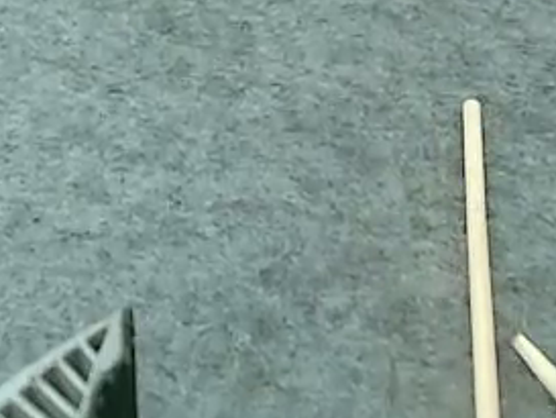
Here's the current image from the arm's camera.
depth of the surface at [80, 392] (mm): 108
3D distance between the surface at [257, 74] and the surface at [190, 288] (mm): 92
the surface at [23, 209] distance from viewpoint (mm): 251
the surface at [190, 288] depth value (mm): 242
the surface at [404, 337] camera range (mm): 242
